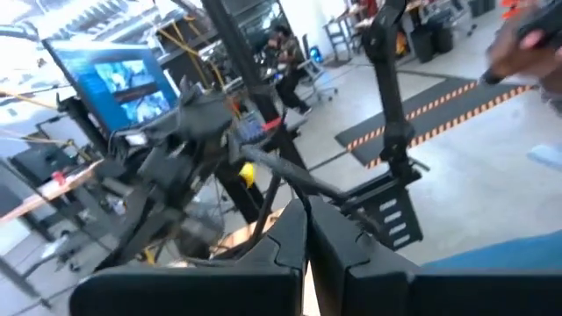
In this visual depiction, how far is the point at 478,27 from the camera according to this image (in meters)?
4.16

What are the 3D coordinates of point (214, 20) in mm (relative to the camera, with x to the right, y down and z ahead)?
(-139, -285, 575)

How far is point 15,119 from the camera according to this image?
4339mm

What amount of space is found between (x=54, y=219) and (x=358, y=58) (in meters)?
5.40

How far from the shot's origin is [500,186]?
61.09 inches

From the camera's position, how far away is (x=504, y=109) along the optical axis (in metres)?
2.16

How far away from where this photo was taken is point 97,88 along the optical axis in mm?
963

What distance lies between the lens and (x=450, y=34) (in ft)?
12.37

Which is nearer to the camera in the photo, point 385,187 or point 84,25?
point 385,187

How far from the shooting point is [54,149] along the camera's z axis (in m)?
3.66

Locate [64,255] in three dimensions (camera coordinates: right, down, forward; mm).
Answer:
(-2762, 1200, 3553)

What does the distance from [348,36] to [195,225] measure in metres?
5.96

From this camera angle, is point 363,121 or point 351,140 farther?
point 363,121

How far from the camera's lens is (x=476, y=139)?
2.01 m

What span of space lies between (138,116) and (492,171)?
1914 mm

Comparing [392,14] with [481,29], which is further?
[481,29]

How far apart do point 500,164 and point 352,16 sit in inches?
184.31
